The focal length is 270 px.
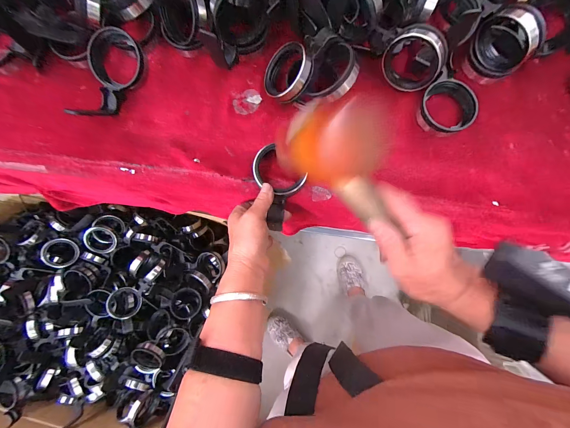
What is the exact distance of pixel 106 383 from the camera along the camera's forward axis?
628 millimetres

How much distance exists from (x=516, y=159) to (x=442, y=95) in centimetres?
13.7

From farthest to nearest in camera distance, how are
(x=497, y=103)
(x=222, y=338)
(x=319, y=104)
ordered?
(x=497, y=103)
(x=319, y=104)
(x=222, y=338)

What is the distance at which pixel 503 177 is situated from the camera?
1.184 feet

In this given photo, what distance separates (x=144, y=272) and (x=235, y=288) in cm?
46.3

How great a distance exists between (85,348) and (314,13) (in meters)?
0.831

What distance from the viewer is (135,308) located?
63.9 centimetres

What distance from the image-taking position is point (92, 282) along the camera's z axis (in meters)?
0.650

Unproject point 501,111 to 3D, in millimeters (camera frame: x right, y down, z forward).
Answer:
(312, -147, 382)

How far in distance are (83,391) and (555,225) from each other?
3.318 ft

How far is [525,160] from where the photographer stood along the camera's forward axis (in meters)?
0.365

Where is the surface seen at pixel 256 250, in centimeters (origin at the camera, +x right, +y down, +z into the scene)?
(-3.2, 4.0, 29.4)

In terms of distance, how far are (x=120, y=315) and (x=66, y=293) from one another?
0.134 meters

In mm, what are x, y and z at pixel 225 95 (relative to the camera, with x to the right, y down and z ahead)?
(-84, -167, 375)

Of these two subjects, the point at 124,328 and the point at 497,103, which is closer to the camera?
the point at 497,103

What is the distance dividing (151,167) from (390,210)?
30.6cm

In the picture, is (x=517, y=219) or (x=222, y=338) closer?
(x=222, y=338)

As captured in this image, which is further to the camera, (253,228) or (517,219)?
(517,219)

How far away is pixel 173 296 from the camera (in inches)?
25.25

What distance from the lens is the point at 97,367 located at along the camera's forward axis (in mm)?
633

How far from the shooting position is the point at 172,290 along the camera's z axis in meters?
0.660

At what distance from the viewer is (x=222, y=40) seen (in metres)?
0.355

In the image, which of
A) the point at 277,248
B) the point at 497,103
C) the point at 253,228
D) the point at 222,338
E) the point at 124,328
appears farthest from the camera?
the point at 277,248
